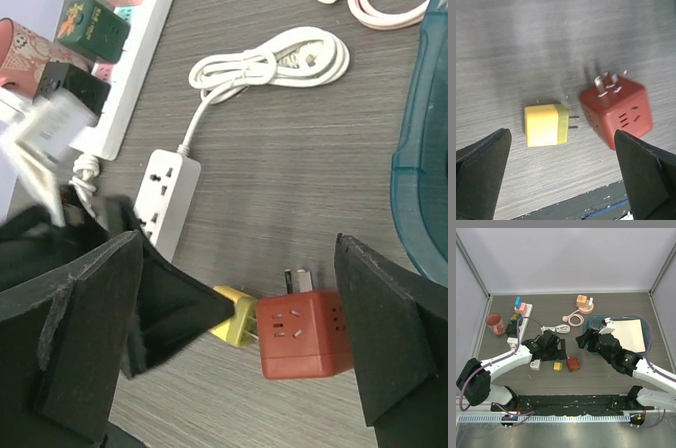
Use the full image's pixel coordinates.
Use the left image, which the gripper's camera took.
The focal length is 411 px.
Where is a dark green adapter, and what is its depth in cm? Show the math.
Position in the image: (95, 28)
Edge pixels: (63, 14), (122, 46)
Size in the image = sqrt((122 - 63)**2 + (46 - 14)**2) = 67 px
Real size ~ 7.9 cm
Distance = focal length * real size / size in the image = 411 * 7.9 / 67 = 48.5 cm
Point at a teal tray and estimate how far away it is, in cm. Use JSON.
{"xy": [408, 182], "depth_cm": 23.7}
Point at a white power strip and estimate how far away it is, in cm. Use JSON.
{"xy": [152, 9], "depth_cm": 50.7}
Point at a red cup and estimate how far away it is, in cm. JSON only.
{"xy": [16, 51], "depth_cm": 50.7}
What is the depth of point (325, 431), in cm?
31.4
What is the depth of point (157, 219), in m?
0.418
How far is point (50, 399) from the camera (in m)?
0.083
